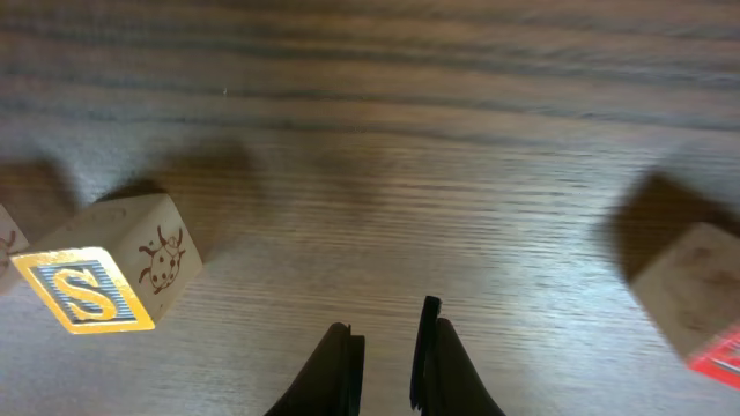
Question: How far does the blurred cube @ (694, 303) sit from the point at (618, 171)? Give it in centimetres. Round it. Leave out the unit.
Answer: 4

Question: How do the point at (556, 319) and the point at (463, 154) compare, which is closer to the camera?
Answer: point at (463, 154)

Question: How far back from the lens is the blurred cube @ (694, 303)? Give it in centimetres. Round it. Leave out the unit.
Answer: 10

Question: Figure out whether the point at (184, 373) or the point at (581, 238) is nearer the camera.
Answer: point at (581, 238)

Question: Find the distance between the point at (618, 171) and the camera. Give it in centimetres. Round it. Leave out the unit.
Answer: 10

Question: Quick check: how far is the point at (556, 319) from the point at (463, 154)? Give it in centimetres. Round it. Leave out the unit.
Answer: 7

